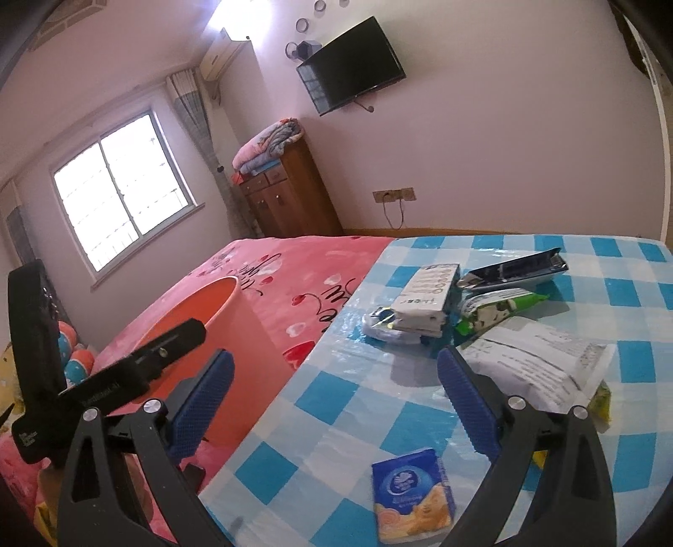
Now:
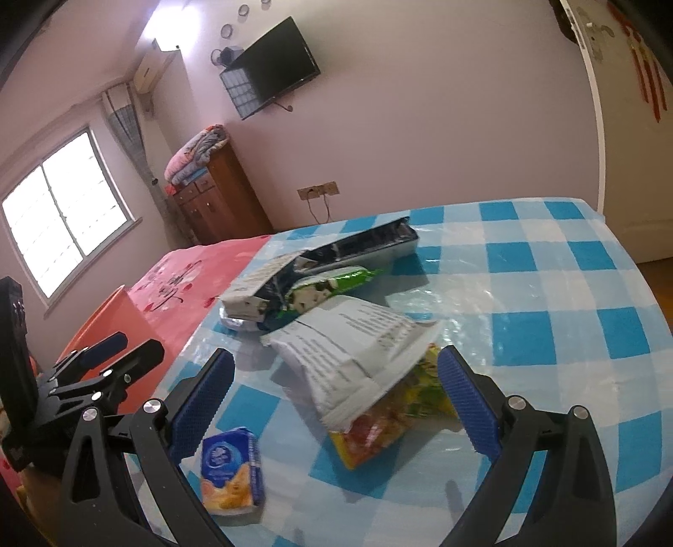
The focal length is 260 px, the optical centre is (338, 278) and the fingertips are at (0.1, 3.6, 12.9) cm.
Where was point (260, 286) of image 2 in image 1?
[443, 301]
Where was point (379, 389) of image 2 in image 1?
[586, 399]
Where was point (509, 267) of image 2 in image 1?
[623, 302]
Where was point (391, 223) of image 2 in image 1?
[547, 252]
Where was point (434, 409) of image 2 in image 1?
[594, 415]
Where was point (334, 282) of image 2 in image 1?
[513, 304]
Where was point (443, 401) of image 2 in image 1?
[603, 408]
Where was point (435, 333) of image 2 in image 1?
[610, 355]
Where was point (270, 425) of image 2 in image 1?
[452, 442]
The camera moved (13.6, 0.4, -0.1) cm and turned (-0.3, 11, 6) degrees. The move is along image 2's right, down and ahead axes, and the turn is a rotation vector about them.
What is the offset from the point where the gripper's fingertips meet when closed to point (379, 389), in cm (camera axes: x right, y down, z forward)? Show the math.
Same point in image 1: (586, 399)
Lens distortion: too large to triangulate
Depth by eye ≈ 13.4 cm
Right of the camera ≈ 2.3 cm
Down from the camera ≈ 6.1 cm
Offset = (right, down, depth) - fingertips = (2.3, 6.1, 13.4) - (0.1, 3.6, 12.9) = (2.2, 2.5, 0.5) cm
Between the fingers? no
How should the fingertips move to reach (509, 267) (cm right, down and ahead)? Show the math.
Same point in image 1: (623, 302)
Lens distortion: too large to triangulate
Depth by eye ≈ 23.5 cm
Right of the camera ≈ 18.3 cm
Down from the camera ≈ -1.2 cm
Offset = (right, down, depth) - fingertips = (18.3, -1.2, 23.5) - (0.1, 3.6, 12.9) = (18.2, -4.8, 10.6) cm
Between the fingers? no
